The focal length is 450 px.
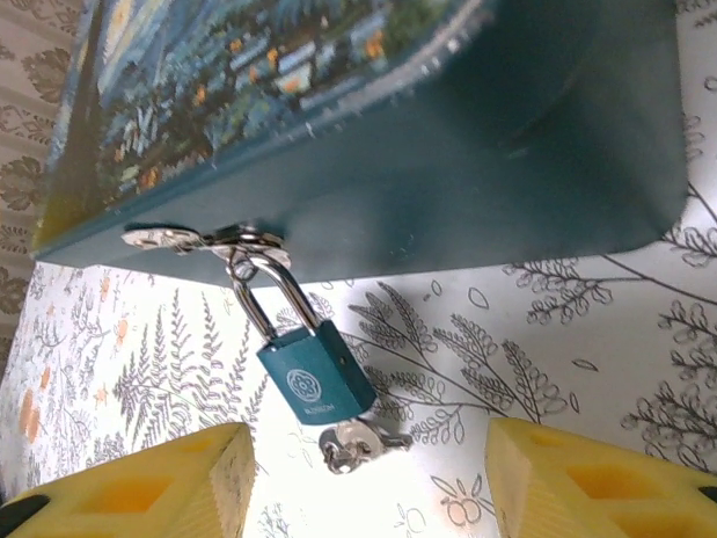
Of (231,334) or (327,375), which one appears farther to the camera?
(231,334)

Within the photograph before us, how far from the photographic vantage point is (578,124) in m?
0.05

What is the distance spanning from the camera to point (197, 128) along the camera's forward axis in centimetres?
6.8

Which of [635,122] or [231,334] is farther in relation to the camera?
[231,334]

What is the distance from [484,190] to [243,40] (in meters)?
0.04

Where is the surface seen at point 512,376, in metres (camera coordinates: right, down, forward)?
(0.035, 0.025, 0.103)

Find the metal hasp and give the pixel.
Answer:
[211,237]

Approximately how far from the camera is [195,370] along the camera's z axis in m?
0.21

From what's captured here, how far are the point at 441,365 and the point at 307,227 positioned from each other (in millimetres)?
52

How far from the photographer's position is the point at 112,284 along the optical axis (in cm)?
31.0

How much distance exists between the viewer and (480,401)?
4.22 inches

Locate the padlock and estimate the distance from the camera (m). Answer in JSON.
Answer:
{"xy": [317, 379], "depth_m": 0.113}

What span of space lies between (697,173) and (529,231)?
0.04 m

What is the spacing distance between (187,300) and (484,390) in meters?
0.17

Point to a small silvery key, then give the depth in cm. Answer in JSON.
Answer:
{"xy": [356, 440], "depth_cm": 12.4}

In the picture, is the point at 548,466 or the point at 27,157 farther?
the point at 27,157

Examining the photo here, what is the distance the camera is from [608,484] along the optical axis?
0.235 ft

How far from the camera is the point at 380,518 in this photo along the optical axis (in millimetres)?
120

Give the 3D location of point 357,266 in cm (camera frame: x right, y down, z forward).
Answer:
(0.0, -0.1, 12.5)

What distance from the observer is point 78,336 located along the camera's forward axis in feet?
1.13
